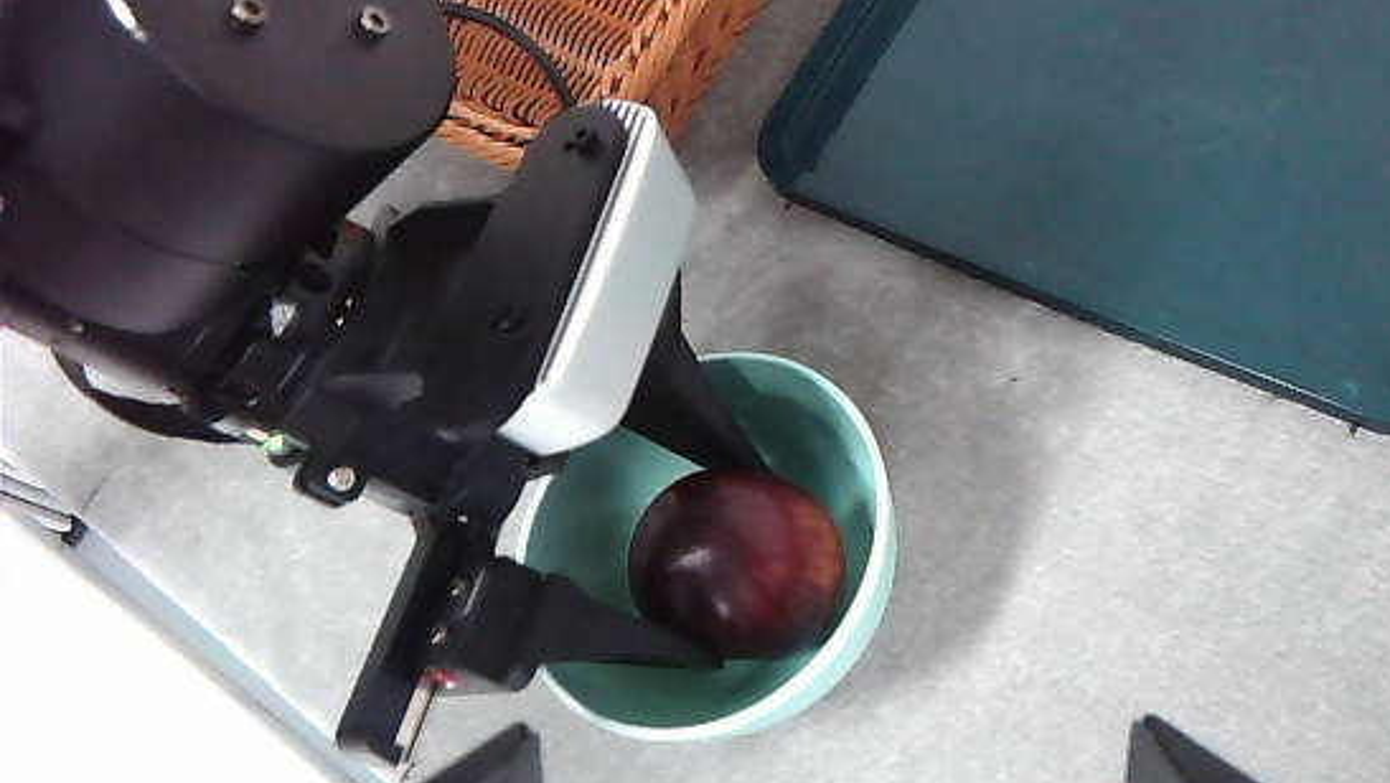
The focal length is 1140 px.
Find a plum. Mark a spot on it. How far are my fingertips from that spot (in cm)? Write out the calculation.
Where the fingertips would meet: at (842, 757), depth ≈ 12.3 cm
Plum: at (740, 558), depth ≈ 31.3 cm
Forward = object depth - fingertip depth = 31.3 - 12.3 = 19.0 cm
Right of the fingertips ≈ -2.6 cm
Down from the fingertips ≈ -0.9 cm
Distance = √(forward² + right² + down²) = √(19.0² + (-2.6)² + (-0.9)²) = 19.2 cm
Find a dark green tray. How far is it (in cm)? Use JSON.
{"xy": [1221, 130], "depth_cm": 38.4}
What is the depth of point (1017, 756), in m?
0.34
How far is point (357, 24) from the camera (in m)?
0.18
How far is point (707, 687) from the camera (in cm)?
33.6
